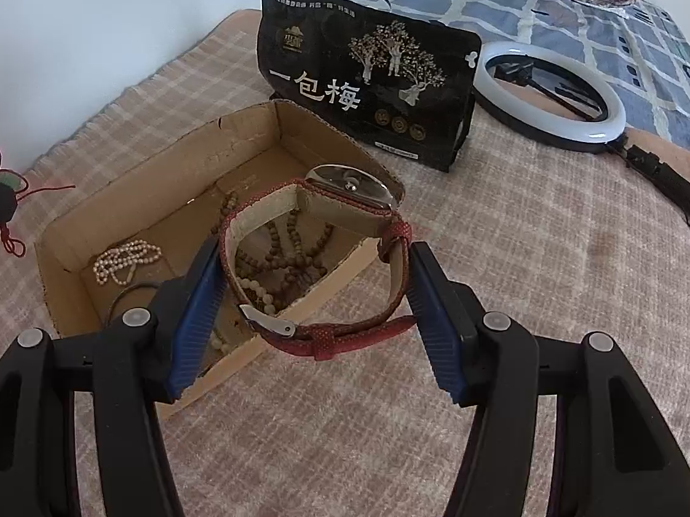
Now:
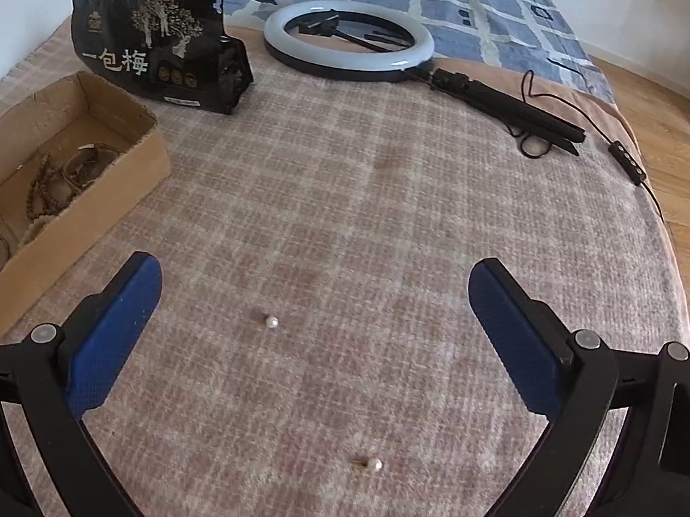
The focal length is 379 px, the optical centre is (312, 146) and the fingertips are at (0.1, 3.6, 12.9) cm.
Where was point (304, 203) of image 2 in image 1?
[534, 292]
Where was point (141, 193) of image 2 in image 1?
[366, 265]
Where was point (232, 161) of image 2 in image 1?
[460, 235]
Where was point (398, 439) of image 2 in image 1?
out of view
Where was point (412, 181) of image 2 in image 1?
[619, 272]
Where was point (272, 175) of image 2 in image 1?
[502, 256]
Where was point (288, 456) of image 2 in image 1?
out of view
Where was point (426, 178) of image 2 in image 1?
[629, 270]
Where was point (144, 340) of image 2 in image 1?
[371, 438]
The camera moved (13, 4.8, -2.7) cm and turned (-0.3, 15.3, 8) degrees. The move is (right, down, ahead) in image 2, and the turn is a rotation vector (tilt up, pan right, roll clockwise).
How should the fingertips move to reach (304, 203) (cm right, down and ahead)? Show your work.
In image 1: (534, 292)
Lens distortion: too large to triangulate
Depth by eye ≈ 32.3 cm
Right of the camera ≈ -0.6 cm
Down from the camera ≈ 5.0 cm
Offset = (right, down, depth) - fingertips = (-0.6, 5.0, 32.3) - (0.1, 3.6, 12.9) = (-0.7, 1.4, 19.4) cm
If I closed now, would that point be between the fingertips? no
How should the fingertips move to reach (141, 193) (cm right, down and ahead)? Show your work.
In image 1: (366, 265)
Lens distortion: too large to triangulate
Depth by eye ≈ 31.3 cm
Right of the camera ≈ -15.2 cm
Down from the camera ≈ 4.2 cm
Offset = (right, down, depth) - fingertips = (-15.2, 4.2, 31.3) - (0.1, 3.6, 12.9) = (-15.3, 0.6, 18.4) cm
If I closed now, would that point be between the fingertips? no
